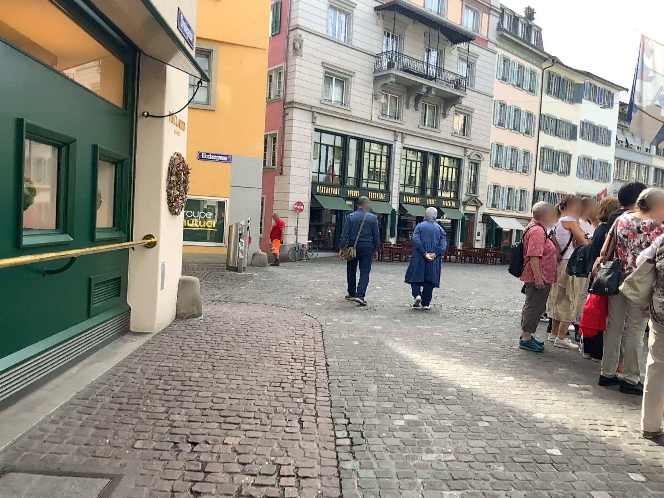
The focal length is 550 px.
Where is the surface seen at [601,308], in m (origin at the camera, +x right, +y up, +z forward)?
(2.26, -0.49, 4.54)

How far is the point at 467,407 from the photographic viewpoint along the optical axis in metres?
3.97

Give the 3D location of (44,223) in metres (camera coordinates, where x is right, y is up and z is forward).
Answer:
(-2.12, 0.20, 4.14)

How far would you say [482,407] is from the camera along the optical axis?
3.97m

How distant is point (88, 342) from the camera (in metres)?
4.53

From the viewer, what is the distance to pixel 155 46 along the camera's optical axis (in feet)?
14.5

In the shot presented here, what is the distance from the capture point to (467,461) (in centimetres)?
307

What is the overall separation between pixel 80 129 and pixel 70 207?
615 mm

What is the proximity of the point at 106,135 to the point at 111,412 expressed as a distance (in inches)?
97.5

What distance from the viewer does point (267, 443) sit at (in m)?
3.26

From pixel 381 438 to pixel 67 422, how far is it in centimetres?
190

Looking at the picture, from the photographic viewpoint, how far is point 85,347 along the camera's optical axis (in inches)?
176

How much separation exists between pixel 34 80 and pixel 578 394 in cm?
450

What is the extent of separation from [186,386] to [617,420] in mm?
3066

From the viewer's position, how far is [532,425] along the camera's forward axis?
362cm

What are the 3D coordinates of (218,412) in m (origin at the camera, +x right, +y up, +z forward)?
(-0.73, -1.09, 3.71)

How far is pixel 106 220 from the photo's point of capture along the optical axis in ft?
16.1

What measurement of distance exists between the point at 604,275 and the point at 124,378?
3.88 meters
